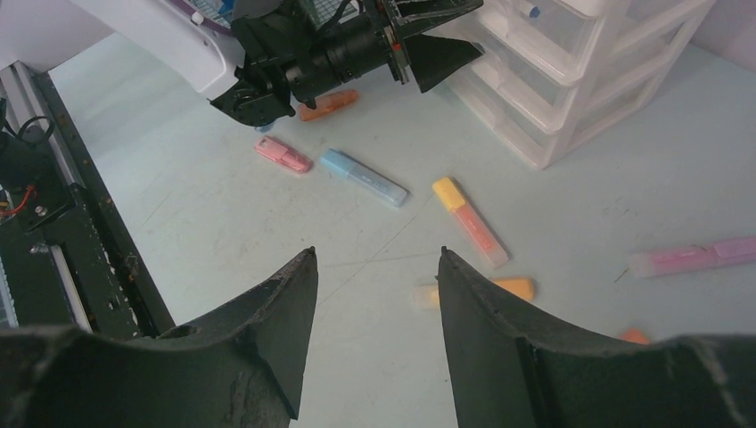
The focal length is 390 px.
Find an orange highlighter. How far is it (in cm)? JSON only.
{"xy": [460, 209], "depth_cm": 41.6}
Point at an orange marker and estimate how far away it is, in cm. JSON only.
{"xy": [337, 100], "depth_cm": 52.3}
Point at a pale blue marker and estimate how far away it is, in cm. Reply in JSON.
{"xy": [334, 160], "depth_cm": 47.0}
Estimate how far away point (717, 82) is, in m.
0.46
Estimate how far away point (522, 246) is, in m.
0.40
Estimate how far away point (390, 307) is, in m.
0.40
